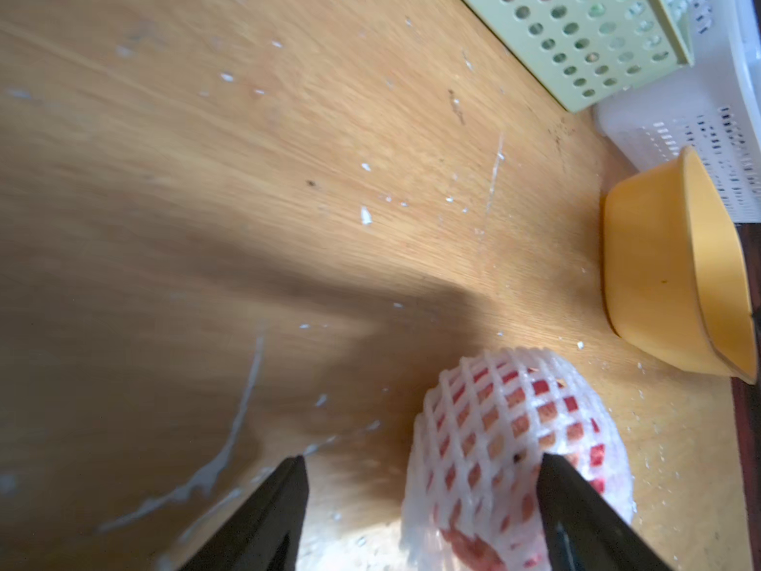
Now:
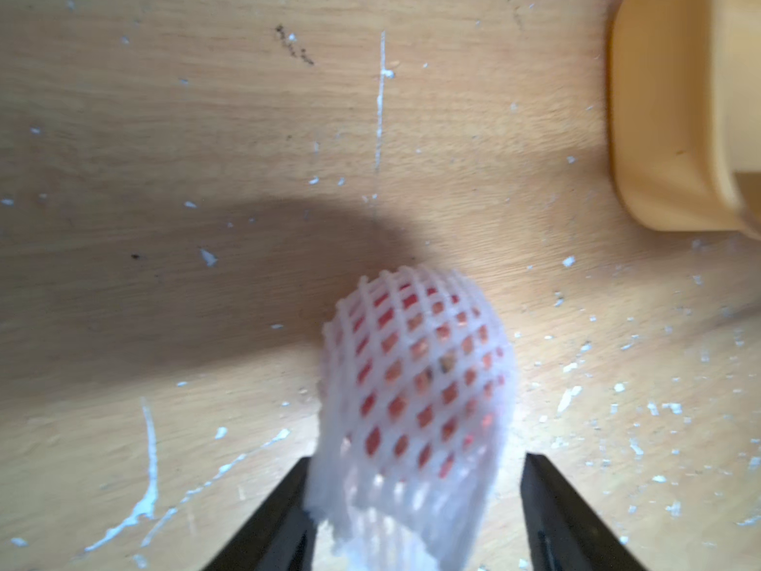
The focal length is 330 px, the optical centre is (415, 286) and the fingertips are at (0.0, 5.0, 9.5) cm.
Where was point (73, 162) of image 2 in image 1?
[294, 82]
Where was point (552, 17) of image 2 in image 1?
[578, 179]
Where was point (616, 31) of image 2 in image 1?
[607, 204]
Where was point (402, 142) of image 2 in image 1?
[502, 205]
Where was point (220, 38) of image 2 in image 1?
[417, 74]
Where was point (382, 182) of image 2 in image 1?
[488, 225]
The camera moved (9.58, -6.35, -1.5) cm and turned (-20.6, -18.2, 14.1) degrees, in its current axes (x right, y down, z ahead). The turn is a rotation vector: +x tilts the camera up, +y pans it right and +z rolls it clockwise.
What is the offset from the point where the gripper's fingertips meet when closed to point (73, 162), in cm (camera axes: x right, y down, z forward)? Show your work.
Match in image 1: (294, 82)
Lens distortion: small
Corrected for the turn = (294, 82) rotated by (20.6, 18.2, -14.1) degrees = (312, -64)
Disparity in x = 312 − 73 = 239 px
Pixels from centre = 312 − 415 = -103 px
Depth = (focal length × move right − pixels from centre × move ahead) ÷ disparity = (330 × 9.58 − (-103) × (-1.5)) ÷ 239 = (3161.4 − 154.5) ÷ 239 = 3006.9 ÷ 239 = 12.6 cm
Right of the camera ≈ -13.2 cm
Down from the camera ≈ -4.5 cm
Offset = (right, down, depth) − fingertips = (-13.2, -4.5, 12.6) − (0.0, 5.0, 9.5) = (-13.2, -9.5, 3.1) cm
Between the fingers? no
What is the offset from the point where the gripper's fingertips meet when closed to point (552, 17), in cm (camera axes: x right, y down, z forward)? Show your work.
Match in image 1: (578, 179)
Lens distortion: small
Corrected for the turn = (578, 179) rotated by (20.6, 18.2, -14.1) degrees = (746, -121)
Disparity in x = 746 − 552 = 194 px
Pixels from centre = 746 − 415 = 331 px
Depth = (focal length × move right − pixels from centre × move ahead) ÷ disparity = (330 × 9.58 − 331 × (-1.5)) ÷ 194 = (3161.4 − (-496.5)) ÷ 194 = 3657.9 ÷ 194 = 18.9 cm
Right of the camera ≈ 7.8 cm
Down from the camera ≈ -14.5 cm
Offset = (right, down, depth) − fingertips = (7.8, -14.5, 18.9) − (0.0, 5.0, 9.5) = (7.8, -19.5, 9.4) cm
Between the fingers? no
